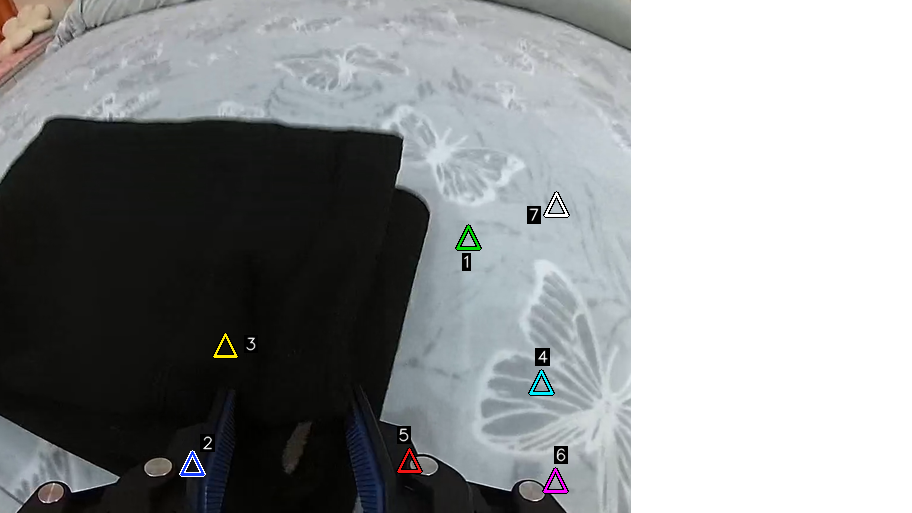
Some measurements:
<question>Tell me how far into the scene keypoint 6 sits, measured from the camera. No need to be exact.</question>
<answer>That's 0.11 m.</answer>
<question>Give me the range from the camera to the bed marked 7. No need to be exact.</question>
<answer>Its depth is about 0.21 m.</answer>
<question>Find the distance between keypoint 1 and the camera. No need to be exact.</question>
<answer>It's roughly 0.20 m from the lens.</answer>
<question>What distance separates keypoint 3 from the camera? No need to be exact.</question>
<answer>About 0.13 m from the camera.</answer>
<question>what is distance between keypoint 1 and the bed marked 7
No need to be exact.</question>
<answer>Close to 0.08 m.</answer>
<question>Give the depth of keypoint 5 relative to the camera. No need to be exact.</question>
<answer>I'd estimate 0.07 m.</answer>
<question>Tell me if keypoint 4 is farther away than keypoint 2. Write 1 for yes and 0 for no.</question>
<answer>1</answer>
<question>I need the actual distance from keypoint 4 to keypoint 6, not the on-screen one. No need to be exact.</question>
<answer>Estimated: 0.05 m.</answer>
